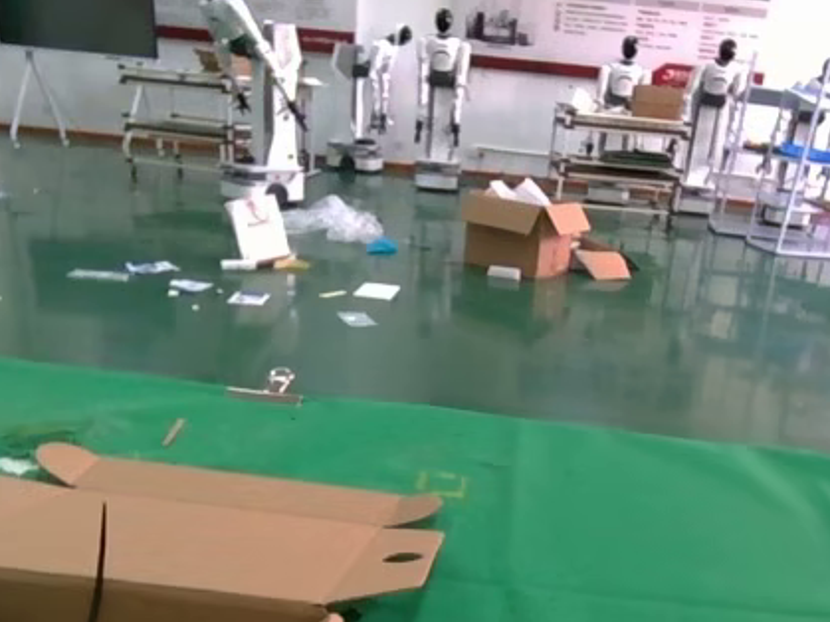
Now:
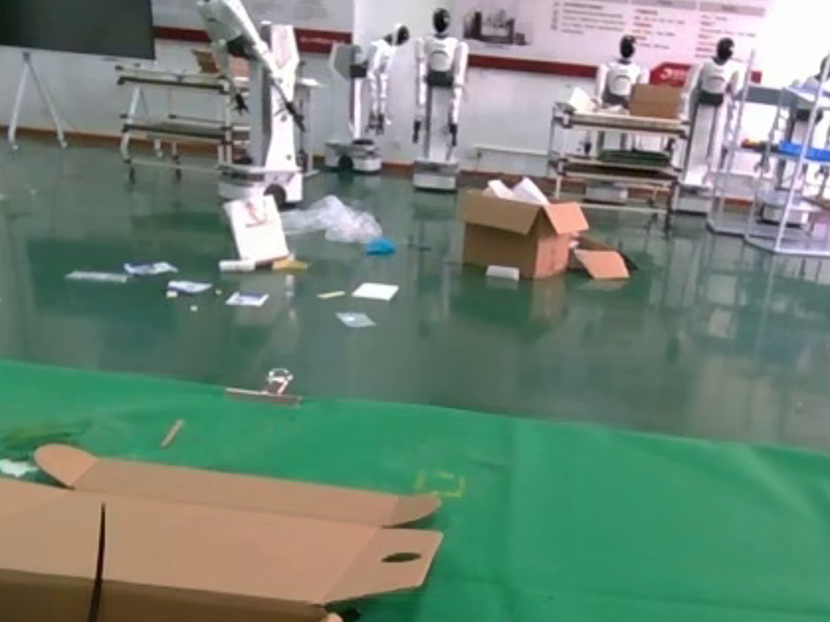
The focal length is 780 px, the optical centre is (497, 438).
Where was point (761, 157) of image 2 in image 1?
[763, 158]
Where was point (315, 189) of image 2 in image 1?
[317, 188]
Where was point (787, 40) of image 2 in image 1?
[789, 42]
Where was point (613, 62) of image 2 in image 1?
[615, 63]
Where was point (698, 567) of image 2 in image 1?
[699, 568]
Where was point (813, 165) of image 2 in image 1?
[814, 167]
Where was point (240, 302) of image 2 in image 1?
[242, 301]
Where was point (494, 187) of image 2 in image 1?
[495, 187]
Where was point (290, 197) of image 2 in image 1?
[291, 196]
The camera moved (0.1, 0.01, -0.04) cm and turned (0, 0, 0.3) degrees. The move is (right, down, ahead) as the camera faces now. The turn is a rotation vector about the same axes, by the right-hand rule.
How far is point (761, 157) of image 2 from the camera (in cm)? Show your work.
In image 1: (763, 158)
Lens distortion: small
Corrected for the turn = (763, 158) rotated by (0, 0, -0.3) degrees = (762, 157)
Parallax in x = 762 - 761 = 1 px, too small to triangulate
Estimated depth ~ 557.8 cm
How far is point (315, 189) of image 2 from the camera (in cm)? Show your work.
In image 1: (317, 188)
Lens distortion: small
Corrected for the turn = (317, 188) rotated by (0, 0, -0.3) degrees = (316, 189)
Parallax in x = 316 - 315 = 1 px, too small to triangulate
Estimated depth ~ 559.7 cm
